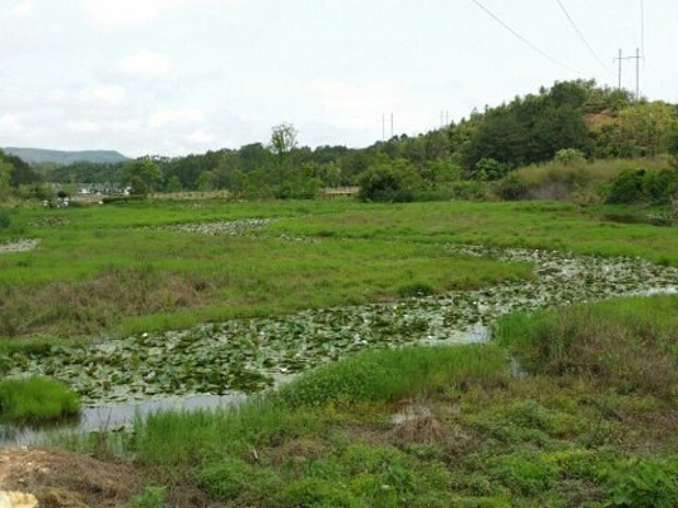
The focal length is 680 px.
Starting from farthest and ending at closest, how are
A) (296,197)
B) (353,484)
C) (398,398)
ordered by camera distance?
(296,197) > (398,398) > (353,484)

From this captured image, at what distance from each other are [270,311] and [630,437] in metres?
9.76

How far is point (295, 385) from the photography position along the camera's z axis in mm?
10266

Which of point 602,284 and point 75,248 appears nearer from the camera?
point 602,284

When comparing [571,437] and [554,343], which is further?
[554,343]

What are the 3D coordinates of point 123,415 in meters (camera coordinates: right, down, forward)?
(-3.22, 2.42, 10.14)

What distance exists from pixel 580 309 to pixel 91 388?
9.24 m

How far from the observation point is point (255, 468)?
7445mm

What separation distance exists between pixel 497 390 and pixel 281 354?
172 inches

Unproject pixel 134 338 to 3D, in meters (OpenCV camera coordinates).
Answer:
(-4.27, 1.76, 14.20)

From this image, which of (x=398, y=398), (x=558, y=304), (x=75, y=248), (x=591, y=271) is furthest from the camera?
(x=75, y=248)

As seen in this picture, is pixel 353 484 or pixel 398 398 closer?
pixel 353 484

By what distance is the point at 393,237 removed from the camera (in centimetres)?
3397

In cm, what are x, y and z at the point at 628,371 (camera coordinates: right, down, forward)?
(454, 185, 1064)

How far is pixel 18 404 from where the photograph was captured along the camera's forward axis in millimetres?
9984

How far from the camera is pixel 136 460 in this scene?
319 inches

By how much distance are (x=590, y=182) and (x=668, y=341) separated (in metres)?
54.0

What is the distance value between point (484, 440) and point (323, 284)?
1190 cm

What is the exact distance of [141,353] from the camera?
512 inches

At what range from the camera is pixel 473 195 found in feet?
220

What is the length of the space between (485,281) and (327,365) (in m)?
10.5

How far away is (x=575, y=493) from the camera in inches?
266

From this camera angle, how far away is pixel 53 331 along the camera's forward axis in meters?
14.8
